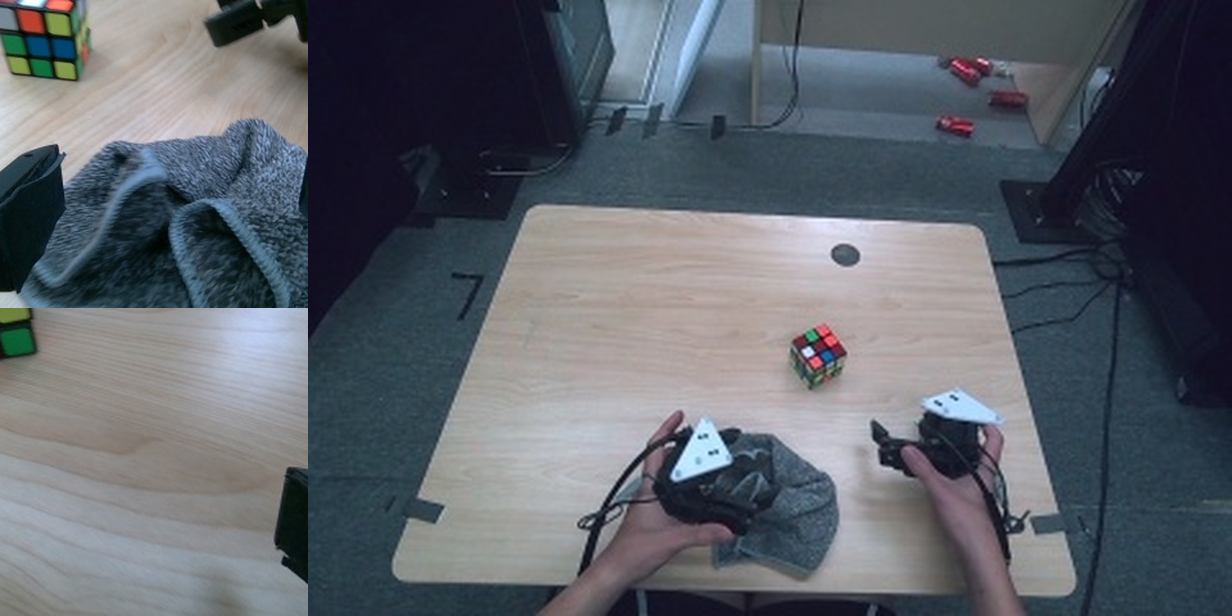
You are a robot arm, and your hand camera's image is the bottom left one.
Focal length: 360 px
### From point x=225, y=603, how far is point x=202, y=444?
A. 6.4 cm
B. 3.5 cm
A.

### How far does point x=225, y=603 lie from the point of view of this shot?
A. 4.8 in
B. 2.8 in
A.

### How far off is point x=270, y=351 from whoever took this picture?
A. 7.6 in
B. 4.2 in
A.

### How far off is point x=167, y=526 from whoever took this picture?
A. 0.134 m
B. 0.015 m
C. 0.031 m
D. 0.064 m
A.

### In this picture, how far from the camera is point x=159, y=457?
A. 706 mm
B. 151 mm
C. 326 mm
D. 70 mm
B.

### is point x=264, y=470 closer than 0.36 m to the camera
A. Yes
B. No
A.

